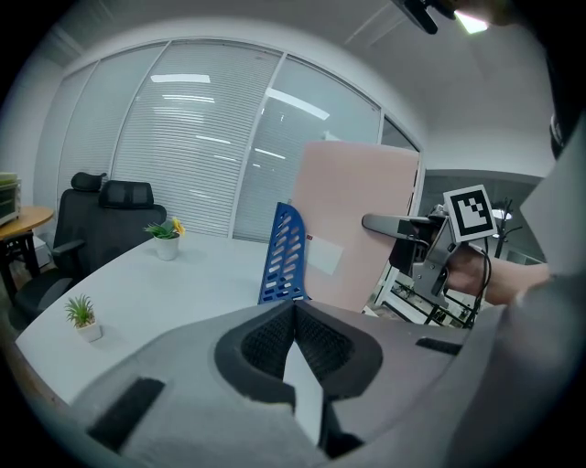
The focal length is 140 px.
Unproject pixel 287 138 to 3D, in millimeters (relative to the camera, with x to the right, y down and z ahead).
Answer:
(-50, -703, 899)

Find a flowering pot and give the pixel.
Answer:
(162, 242)

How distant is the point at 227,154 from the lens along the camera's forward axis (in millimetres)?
804

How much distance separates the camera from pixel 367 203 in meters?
0.220

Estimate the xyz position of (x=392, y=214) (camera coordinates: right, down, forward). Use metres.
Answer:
(0.158, -0.031, 0.193)

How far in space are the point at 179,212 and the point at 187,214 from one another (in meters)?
0.063

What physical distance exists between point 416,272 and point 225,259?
69.5cm

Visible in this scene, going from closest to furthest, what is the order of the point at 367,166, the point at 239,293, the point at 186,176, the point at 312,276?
1. the point at 367,166
2. the point at 312,276
3. the point at 239,293
4. the point at 186,176

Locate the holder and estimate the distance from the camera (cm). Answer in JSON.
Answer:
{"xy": [285, 257], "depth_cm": 30.6}

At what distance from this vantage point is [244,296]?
415 mm

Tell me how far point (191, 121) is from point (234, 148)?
0.390m

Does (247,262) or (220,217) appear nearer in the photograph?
(247,262)

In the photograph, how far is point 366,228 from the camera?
0.217m

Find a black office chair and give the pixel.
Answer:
(101,219)

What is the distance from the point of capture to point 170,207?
758 mm

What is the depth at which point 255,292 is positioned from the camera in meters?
0.451

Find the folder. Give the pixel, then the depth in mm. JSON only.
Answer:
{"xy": [358, 228], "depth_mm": 226}

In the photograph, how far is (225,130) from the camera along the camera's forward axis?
2.480 ft

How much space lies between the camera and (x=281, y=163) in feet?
3.072

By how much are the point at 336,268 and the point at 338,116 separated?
1336mm
